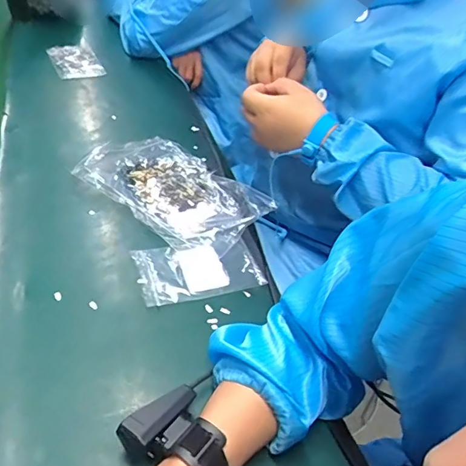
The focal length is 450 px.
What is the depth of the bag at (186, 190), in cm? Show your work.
Edge pixels: (90, 150), (239, 238)
Real size ≈ 25.2 cm
Apparent size = √((239 - 90)² + (238 - 150)²) = 173 px
Distance = focal length × real size / apparent size = 450 × 25.2 / 173 = 65.5 cm
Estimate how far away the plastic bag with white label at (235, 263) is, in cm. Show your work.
Edge pixels: (136, 281), (256, 261)
Real size ≈ 14.9 cm
Apparent size = √((256 - 136)² + (281 - 261)²) = 122 px
Distance = focal length × real size / apparent size = 450 × 14.9 / 122 = 55.0 cm
